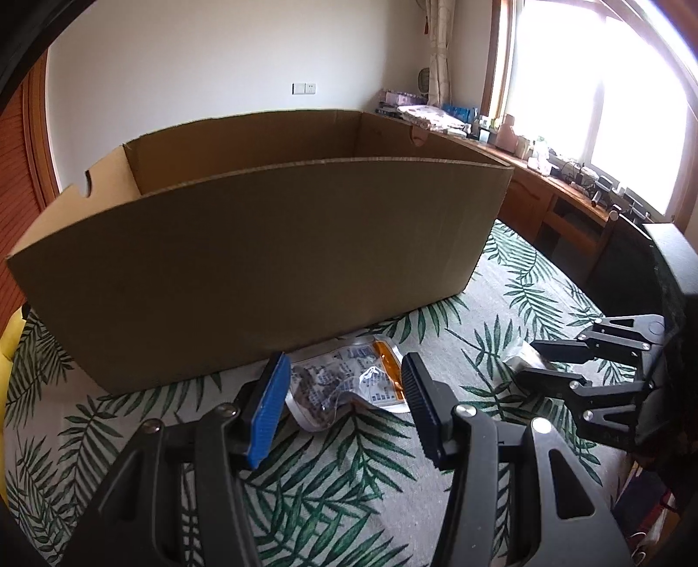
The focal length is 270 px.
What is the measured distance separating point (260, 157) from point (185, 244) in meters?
0.24

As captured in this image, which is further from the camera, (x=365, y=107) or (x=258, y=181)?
(x=365, y=107)

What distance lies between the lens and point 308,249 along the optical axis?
12.0 centimetres

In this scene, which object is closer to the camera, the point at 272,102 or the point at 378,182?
the point at 378,182

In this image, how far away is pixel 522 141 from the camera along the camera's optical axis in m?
1.13

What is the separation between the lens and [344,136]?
308 mm

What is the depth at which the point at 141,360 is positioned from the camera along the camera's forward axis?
115 millimetres

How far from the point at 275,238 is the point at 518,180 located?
1.34 metres

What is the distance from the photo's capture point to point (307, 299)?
0.473ft

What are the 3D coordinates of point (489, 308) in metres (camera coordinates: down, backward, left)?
(0.017, -0.222, -0.131)

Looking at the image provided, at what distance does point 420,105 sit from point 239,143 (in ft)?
5.96

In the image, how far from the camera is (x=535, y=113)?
111.8 centimetres

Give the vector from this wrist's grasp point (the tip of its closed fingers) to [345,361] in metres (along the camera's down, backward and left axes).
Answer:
(0.009, -0.027, 0.001)

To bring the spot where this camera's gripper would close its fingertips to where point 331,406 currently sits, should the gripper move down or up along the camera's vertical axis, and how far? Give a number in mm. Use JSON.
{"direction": "down", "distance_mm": 28}

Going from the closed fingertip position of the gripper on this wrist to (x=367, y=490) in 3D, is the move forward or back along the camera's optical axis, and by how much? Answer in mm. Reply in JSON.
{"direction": "back", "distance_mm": 19}

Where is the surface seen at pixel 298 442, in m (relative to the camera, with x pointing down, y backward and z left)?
(0.085, -0.130, 0.027)

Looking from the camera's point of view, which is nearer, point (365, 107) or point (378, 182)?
point (378, 182)

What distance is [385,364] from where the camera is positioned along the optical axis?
16.1 cm

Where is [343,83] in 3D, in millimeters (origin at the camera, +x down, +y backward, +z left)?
(-1544, -1577, 26)

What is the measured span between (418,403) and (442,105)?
2.10 meters

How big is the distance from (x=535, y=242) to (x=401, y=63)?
1769 mm

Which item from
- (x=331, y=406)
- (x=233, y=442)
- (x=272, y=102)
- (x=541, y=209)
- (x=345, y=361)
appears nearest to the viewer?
(x=233, y=442)

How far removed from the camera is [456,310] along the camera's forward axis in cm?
21.7

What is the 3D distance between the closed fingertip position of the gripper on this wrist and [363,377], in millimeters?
26

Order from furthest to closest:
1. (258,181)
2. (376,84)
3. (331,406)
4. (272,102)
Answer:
(376,84) > (272,102) > (331,406) > (258,181)

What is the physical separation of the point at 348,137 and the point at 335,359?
285 millimetres

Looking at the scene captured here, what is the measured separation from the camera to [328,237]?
0.395 feet
